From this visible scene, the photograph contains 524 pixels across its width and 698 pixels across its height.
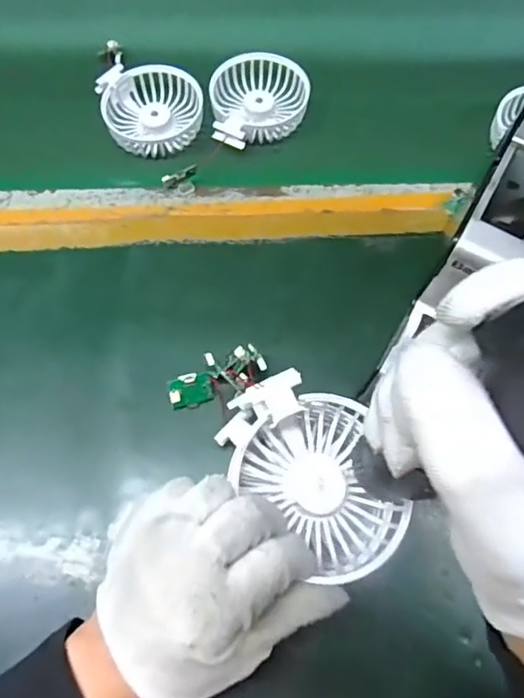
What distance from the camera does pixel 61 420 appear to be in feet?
1.318

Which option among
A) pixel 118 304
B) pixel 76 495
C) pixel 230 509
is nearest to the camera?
pixel 230 509

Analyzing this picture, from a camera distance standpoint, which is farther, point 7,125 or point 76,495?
point 7,125

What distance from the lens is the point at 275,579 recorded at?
0.869 feet

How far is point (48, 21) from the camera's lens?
0.602 m

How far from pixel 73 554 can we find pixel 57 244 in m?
0.234

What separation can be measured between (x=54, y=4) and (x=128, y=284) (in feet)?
1.323

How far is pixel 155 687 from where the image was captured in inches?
10.57

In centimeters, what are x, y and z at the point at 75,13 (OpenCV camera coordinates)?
(-22.2, -39.6, 61.1)

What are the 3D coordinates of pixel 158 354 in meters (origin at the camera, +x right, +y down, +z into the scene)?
(-0.077, 0.002, 0.412)

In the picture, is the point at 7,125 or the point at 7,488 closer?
the point at 7,488

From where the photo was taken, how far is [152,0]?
63.3 centimetres

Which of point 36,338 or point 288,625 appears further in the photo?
point 36,338

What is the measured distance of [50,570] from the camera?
0.373 metres

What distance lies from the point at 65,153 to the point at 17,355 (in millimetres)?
346

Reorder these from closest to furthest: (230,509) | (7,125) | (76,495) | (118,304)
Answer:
(230,509)
(76,495)
(118,304)
(7,125)

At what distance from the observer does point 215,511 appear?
0.274m

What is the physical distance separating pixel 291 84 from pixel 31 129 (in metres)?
0.332

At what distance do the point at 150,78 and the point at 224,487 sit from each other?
39.1 cm

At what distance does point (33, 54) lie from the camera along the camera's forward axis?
60.9cm

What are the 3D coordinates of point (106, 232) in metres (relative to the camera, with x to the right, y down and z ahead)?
(-0.131, -0.099, 0.456)

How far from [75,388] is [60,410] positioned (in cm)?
1.8

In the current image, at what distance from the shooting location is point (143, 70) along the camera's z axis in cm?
48.7
